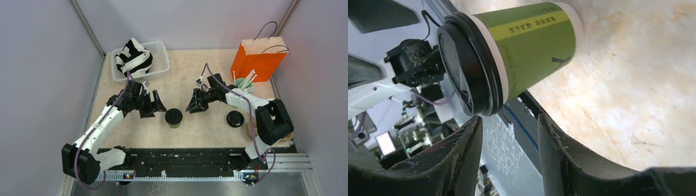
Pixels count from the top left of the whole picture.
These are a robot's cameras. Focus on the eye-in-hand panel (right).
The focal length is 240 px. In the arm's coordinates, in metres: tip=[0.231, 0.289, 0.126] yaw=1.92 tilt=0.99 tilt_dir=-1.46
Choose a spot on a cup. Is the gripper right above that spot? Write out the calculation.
Cup: pixel (531, 46)
Spot straight below the gripper: (623, 63)
Error right in the image ≈ -0.042 m
Error up in the image ≈ 0.016 m
Image right, in the arm's axes = (cos(yaw), sin(yaw)) = (cos(1.92), sin(1.92)) = (-0.342, 0.940)
Image up, in the arm's axes = (-sin(yaw), cos(yaw)) = (-0.940, -0.342)
Move = error right · image right + error up · image up = -0.042 · (-0.342, 0.940) + 0.016 · (-0.940, -0.342) = (-0.001, -0.045) m
Target = tip + move = (0.231, 0.289) + (-0.001, -0.045) = (0.230, 0.244) m
Length of the move = √((-0.001)² + (-0.045)²) = 0.045 m
Lined up (within 0.02 m)? 0.045 ≥ 0.02, so no
